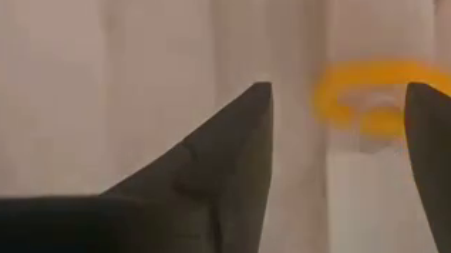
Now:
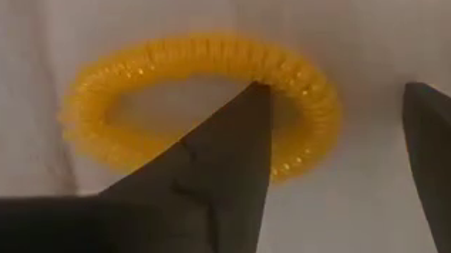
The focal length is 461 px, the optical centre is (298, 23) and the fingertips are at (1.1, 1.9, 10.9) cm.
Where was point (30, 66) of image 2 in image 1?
[315, 73]
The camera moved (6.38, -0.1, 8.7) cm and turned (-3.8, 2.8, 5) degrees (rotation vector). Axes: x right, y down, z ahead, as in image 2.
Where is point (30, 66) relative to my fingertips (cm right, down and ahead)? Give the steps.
In image 1: (315, 73)
Lens distortion: small
Without the rotation = (315, 73) rotated by (3.8, -2.8, -5) degrees = (295, 42)
Shift in x = 295 - 30 = 265 px
Pixels from centre = 295 - 298 = -3 px
Depth = (focal length * move right - pixels from centre * move ahead) / shift = (461 * 6.38 - (-3) * 8.7) / 265 = (2941.18 - (-26.1)) / 265 = 2967.28 / 265 = 11.2 cm
Right of the camera = (x - centre x) * depth / focal length = (30 - 298) * 11.2 / 461 = -6.5 cm
Down from the camera = (y - centre y) * depth / focal length = (66 - 23) * 11.2 / 461 = 1.0 cm
From the fingertips = (right, down, depth) - fingertips = (-6.5, 1.0, 11.2) - (1.1, 1.9, 10.9) = (-7.6, -0.9, 0.3) cm
Is that point where the fingertips would close? no
